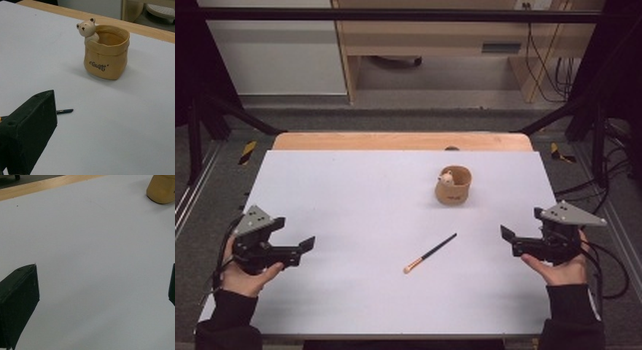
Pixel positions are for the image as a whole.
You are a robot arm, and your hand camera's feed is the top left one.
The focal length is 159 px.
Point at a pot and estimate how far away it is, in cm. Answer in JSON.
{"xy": [106, 56], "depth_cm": 26.0}
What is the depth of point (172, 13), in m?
1.721
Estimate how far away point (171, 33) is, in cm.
46.6
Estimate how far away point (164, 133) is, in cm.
22.8
